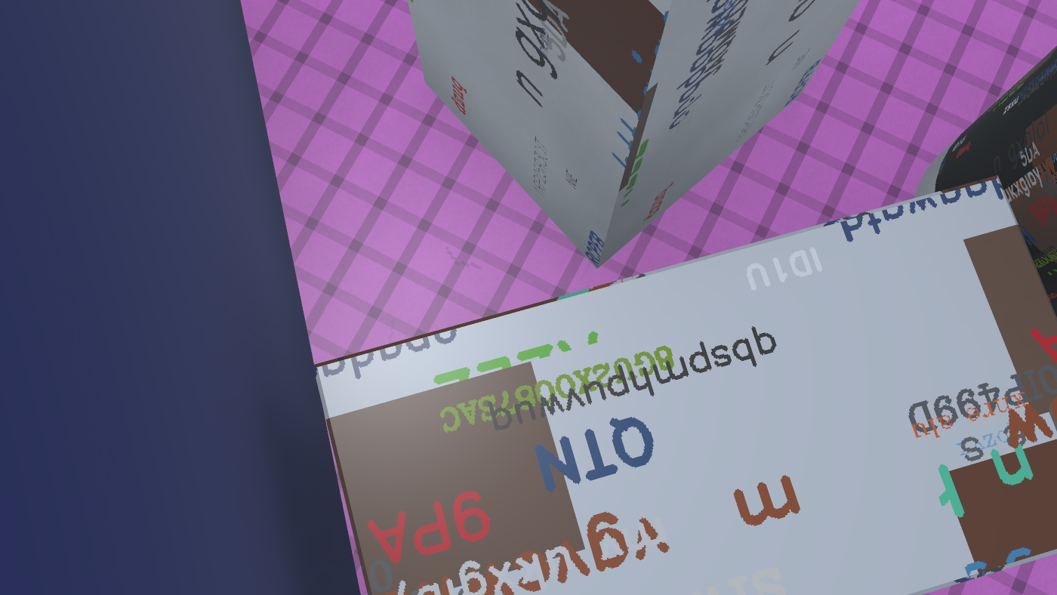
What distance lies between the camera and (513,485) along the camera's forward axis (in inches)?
6.85

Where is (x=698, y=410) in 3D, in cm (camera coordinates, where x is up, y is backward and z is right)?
(-2.0, -17.7, 3.0)

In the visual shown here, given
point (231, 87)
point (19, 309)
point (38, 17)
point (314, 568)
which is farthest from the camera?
point (231, 87)

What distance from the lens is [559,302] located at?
18.1 cm

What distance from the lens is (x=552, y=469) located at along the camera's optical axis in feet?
0.573

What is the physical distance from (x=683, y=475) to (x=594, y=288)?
36 mm

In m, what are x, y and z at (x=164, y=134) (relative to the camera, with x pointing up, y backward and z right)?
(0.026, -0.160, -0.058)

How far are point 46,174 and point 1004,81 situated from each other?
0.806ft

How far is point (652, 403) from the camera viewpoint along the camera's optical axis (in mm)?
177

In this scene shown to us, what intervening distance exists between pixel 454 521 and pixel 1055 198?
0.131 m

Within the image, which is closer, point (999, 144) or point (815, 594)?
point (815, 594)

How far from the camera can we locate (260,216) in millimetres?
228

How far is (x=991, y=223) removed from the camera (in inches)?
7.30

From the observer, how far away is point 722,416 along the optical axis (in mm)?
177

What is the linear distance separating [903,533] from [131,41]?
14.8 cm

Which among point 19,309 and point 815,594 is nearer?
point 19,309

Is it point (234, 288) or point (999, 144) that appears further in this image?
point (999, 144)

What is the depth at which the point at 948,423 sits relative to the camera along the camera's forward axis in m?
0.177

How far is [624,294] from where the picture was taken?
182 mm

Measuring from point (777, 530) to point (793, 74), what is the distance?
0.370 ft

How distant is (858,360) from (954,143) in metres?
0.095

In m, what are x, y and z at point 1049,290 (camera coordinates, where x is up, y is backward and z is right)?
(0.002, -0.223, 0.115)

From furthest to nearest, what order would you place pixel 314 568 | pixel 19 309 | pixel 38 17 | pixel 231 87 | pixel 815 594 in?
pixel 231 87
pixel 314 568
pixel 815 594
pixel 38 17
pixel 19 309
